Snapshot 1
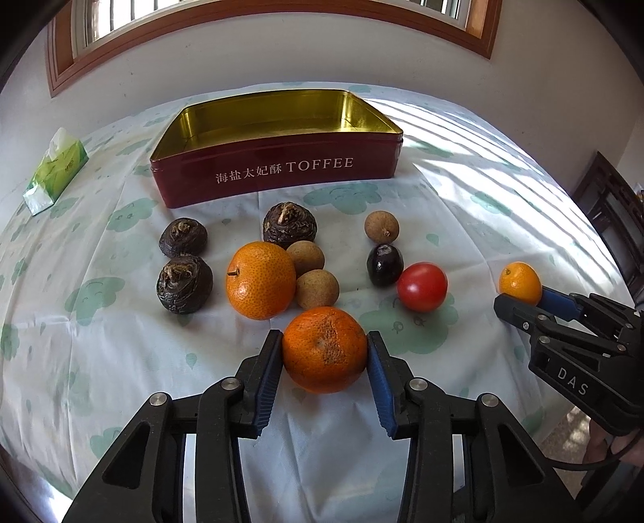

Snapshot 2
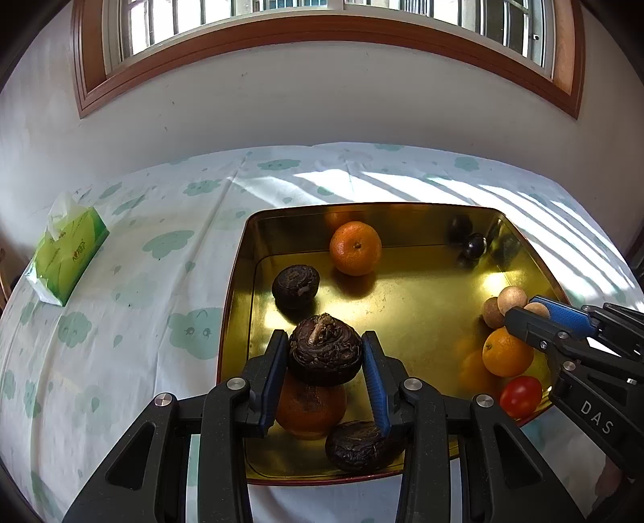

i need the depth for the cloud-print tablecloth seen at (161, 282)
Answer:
Approx. 19.9 cm
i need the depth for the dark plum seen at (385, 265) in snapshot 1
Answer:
Approx. 14.6 cm
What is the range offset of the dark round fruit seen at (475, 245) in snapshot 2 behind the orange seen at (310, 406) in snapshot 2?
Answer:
Approx. 9.8 cm
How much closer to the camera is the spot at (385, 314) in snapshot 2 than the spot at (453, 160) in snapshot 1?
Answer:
10.9 cm
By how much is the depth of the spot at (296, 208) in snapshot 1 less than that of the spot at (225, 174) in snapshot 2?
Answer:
18.4 cm
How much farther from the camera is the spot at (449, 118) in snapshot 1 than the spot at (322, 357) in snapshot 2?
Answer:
32.3 cm
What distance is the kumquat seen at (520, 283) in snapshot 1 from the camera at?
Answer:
Approx. 13.6 cm
